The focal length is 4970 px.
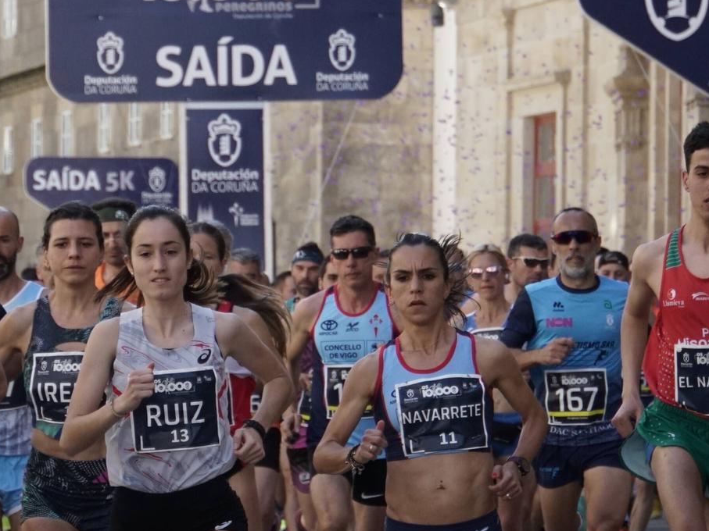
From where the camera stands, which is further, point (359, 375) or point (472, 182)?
point (472, 182)

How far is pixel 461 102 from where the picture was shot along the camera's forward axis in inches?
2785

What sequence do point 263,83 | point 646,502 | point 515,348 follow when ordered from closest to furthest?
point 515,348, point 646,502, point 263,83

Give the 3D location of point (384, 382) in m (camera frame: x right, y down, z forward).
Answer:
(0.10, 0.38, 16.32)

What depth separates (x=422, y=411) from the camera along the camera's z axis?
52.7 feet

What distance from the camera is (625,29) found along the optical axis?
29.4 m

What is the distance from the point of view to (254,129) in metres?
39.1

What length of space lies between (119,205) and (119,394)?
5.59 m

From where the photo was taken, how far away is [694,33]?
2995 centimetres

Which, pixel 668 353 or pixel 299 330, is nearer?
pixel 668 353

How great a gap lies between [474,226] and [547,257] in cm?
4091

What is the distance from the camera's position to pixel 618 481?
77.0 ft

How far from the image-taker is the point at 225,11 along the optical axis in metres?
39.4

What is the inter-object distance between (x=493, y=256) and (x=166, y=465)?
12553 millimetres

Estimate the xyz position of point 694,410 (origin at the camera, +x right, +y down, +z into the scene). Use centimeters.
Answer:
(116, 50, 1705)

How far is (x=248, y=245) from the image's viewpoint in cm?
3977

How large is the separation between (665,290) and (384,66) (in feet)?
73.4

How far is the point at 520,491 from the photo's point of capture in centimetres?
1477

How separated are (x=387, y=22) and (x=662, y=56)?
33.3 feet

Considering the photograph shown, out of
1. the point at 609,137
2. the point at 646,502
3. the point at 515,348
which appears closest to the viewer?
the point at 515,348

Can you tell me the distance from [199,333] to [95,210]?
459cm

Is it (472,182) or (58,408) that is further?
(472,182)

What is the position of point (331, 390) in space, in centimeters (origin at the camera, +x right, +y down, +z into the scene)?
(-11, 61, 2405)
